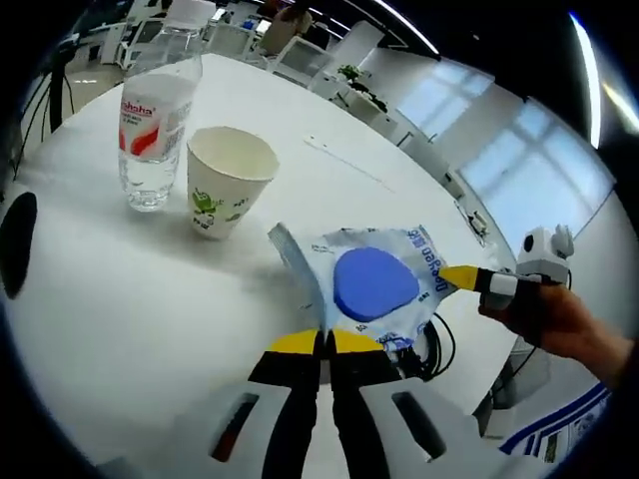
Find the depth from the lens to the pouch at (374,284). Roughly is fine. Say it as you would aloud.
seventeen centimetres
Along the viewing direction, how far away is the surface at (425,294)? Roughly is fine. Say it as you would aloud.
twenty centimetres
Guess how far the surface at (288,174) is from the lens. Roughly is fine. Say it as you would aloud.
thirty centimetres
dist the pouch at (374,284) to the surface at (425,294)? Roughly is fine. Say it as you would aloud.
seven centimetres
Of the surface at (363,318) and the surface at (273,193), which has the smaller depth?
the surface at (363,318)
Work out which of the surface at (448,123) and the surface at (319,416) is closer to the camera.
the surface at (319,416)
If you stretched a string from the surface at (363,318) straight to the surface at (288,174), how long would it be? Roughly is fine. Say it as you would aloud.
twenty-three centimetres
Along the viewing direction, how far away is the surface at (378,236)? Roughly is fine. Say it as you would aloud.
twenty-one centimetres
